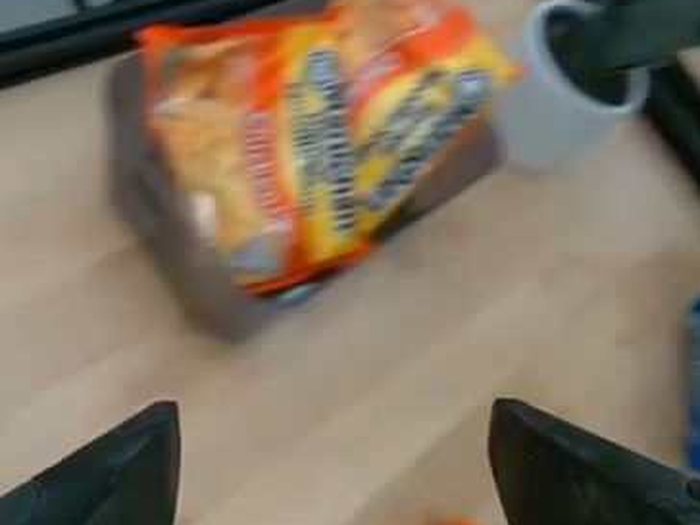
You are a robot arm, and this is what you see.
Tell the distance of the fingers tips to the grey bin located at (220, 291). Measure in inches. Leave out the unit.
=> 7.5
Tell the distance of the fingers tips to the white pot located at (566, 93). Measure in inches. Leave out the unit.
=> 15.2
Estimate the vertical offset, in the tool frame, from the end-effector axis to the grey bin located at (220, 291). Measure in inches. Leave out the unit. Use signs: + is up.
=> -1.1
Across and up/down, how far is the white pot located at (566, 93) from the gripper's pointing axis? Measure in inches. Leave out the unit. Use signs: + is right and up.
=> [6.9, 2.4]
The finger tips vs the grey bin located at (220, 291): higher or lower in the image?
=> lower
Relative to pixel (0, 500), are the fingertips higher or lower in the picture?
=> higher
